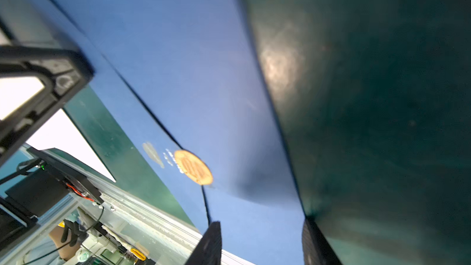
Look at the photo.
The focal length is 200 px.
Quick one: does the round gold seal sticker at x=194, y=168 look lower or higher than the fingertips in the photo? higher
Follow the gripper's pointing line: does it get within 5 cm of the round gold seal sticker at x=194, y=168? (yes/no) yes
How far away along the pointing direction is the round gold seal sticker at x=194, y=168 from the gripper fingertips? 32 mm
